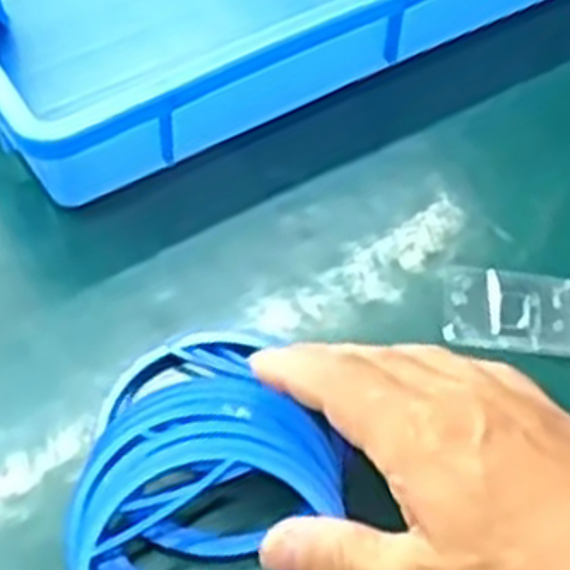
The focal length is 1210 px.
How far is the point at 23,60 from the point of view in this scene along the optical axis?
59.2 centimetres

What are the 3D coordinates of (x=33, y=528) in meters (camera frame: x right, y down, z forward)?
(-0.091, 0.088, 0.449)

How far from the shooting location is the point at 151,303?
0.509 meters

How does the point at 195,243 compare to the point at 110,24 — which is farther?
the point at 110,24

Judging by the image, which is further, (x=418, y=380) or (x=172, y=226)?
(x=172, y=226)

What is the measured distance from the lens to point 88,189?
52.9 cm

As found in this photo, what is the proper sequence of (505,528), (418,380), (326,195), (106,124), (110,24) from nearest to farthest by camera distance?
(505,528), (418,380), (106,124), (326,195), (110,24)

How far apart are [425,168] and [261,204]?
0.078 meters

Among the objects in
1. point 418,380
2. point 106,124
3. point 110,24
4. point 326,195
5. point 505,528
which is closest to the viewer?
point 505,528

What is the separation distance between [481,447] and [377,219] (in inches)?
6.88

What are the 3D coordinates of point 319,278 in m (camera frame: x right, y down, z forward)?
(0.015, -0.003, 0.518)

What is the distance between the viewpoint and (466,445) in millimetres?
382

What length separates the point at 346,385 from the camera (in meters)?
0.412

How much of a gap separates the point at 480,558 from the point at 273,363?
0.354ft

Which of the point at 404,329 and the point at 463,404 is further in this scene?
the point at 404,329

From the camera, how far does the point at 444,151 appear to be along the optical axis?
0.559 m

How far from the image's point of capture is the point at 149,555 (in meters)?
0.439

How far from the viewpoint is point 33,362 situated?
0.489 metres

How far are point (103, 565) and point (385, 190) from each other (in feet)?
0.694

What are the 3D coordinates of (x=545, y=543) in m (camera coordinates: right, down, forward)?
(0.079, 0.078, 0.366)

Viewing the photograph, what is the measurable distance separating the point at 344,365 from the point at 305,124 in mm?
186

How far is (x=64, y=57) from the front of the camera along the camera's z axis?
0.595 m

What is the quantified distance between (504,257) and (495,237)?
0.013m
